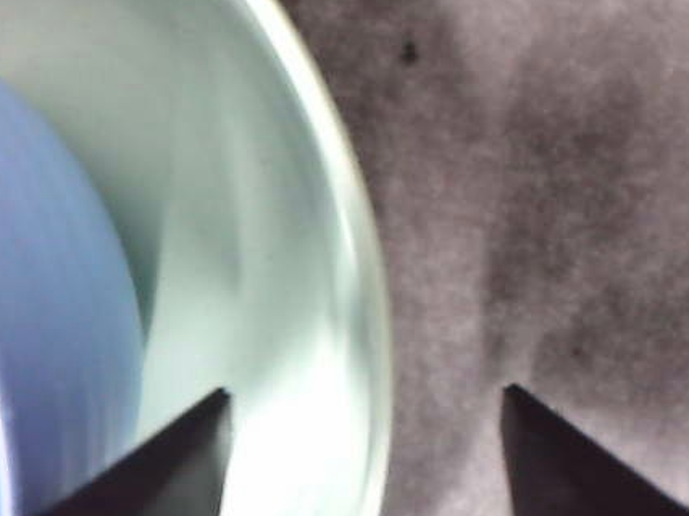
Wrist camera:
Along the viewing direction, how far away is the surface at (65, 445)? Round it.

Around 11 cm.

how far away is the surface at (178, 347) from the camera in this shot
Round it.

Around 16 cm.

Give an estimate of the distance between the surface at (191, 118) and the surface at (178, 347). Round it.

Around 5 cm.

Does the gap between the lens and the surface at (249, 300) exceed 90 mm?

Yes.

